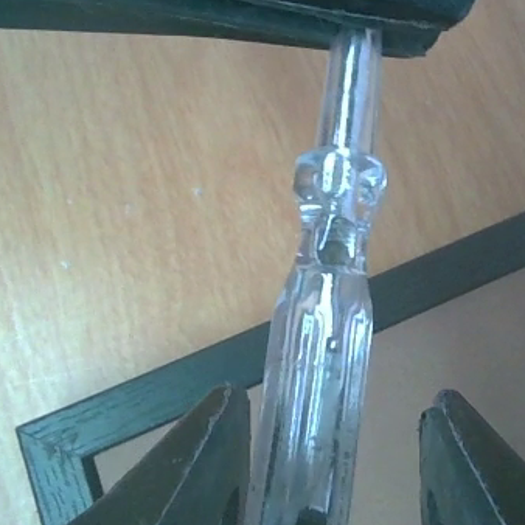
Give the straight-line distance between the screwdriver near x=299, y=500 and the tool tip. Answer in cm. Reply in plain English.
Around 1.6 centimeters, I'd say.
